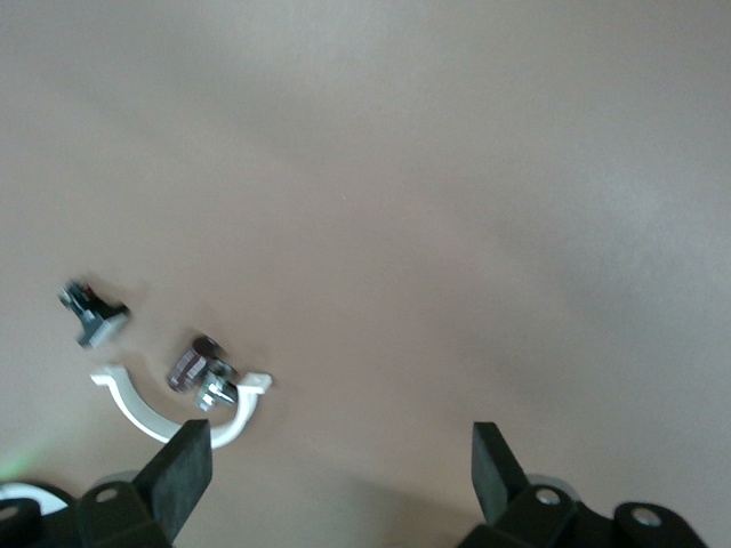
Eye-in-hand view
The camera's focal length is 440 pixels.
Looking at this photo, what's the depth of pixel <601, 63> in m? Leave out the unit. 0.322
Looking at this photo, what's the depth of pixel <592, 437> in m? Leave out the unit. 0.442
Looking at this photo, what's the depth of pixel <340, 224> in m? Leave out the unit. 0.397
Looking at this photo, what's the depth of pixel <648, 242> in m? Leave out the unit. 0.365
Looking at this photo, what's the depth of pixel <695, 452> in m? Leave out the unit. 0.432
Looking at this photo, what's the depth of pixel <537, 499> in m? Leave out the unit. 0.103
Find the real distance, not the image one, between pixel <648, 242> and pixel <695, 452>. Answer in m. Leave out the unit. 0.230
